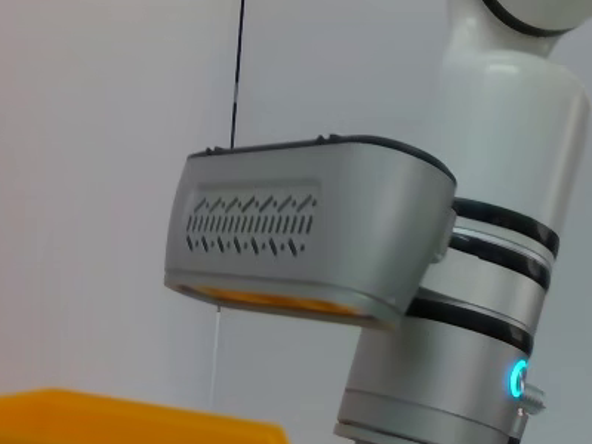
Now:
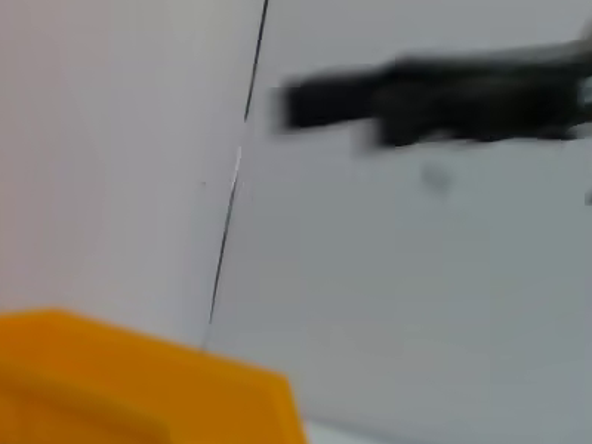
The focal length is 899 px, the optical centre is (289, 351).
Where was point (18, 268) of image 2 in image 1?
[14, 357]
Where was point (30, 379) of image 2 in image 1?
out of view
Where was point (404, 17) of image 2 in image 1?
[366, 93]
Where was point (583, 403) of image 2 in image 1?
[588, 441]
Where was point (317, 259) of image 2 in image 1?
[309, 330]
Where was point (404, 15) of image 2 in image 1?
[366, 91]
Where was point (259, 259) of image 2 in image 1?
[254, 336]
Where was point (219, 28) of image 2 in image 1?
[193, 122]
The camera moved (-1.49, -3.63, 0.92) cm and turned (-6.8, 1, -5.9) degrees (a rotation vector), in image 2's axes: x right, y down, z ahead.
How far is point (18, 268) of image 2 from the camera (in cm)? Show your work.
In image 1: (14, 357)
Lens distortion: small
Corrected for the turn = (14, 357) rotated by (6.8, -1, 5.9) degrees = (1, 220)
Disparity in y = 220 − 268 = -48 px
Pixels from centre = 220 − 351 = -131 px
Depth = (focal length × move down − pixels from centre × move ahead) ÷ disparity = (899 × (-3.63) − (-131) × 0.92) ÷ (-48) = (-3263.37 − (-120.52)) ÷ (-48) = -3142.85 ÷ (-48) = 65.5 cm
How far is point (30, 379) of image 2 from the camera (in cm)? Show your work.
In image 1: out of view, so can't triangulate
Depth ≈ 46.7 cm
